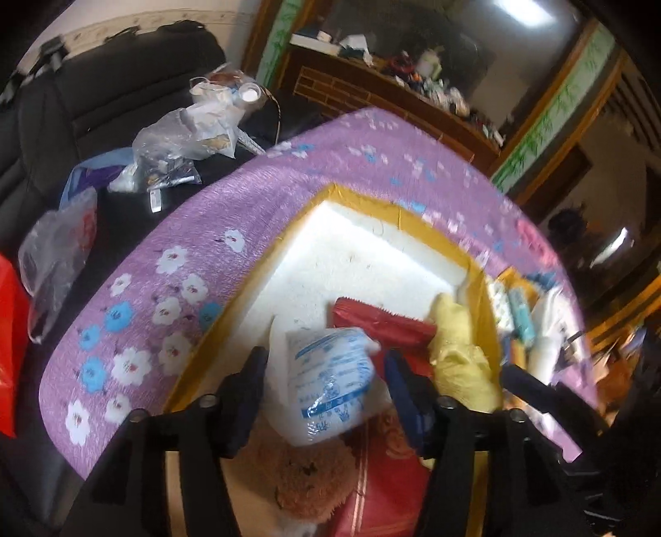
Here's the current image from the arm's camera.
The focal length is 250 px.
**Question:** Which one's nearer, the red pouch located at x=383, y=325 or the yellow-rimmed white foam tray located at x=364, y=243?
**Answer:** The red pouch is in front.

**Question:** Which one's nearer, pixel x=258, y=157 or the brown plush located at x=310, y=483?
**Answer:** The brown plush located at x=310, y=483 is in front.

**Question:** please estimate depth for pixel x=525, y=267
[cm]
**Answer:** That's 38.8 cm.

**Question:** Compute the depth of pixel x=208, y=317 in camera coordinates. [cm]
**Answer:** Somewhere near 13.9 cm.

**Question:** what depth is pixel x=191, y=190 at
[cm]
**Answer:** Estimated at 59.3 cm.

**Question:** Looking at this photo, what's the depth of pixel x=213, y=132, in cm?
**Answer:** Close to 67.6 cm.

